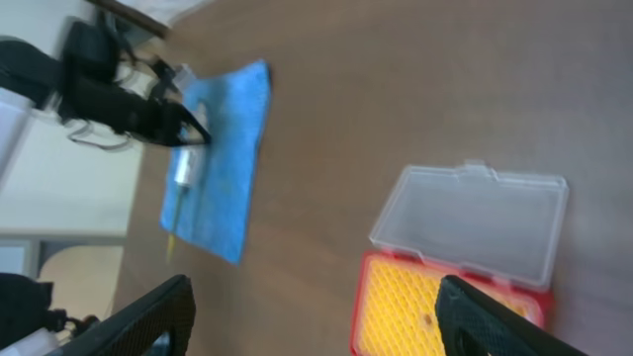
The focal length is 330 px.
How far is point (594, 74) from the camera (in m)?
0.226
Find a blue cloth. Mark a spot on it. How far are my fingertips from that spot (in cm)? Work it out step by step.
Where the fingertips would meet: pixel (315, 280), depth ≈ 9.9 cm
Blue cloth: pixel (233, 94), depth ≈ 54.9 cm
Ahead = object depth - fingertip depth = 54.9 - 9.9 = 45.0 cm
Right of the fingertips ≈ -13.7 cm
Down from the fingertips ≈ -17.7 cm
Straight-line distance = sqrt(ahead^2 + right^2 + down^2) = sqrt(45.0^2 + (-13.7)^2 + (-17.7)^2) = 50.3 cm
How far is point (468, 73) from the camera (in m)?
0.286
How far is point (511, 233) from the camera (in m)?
0.246
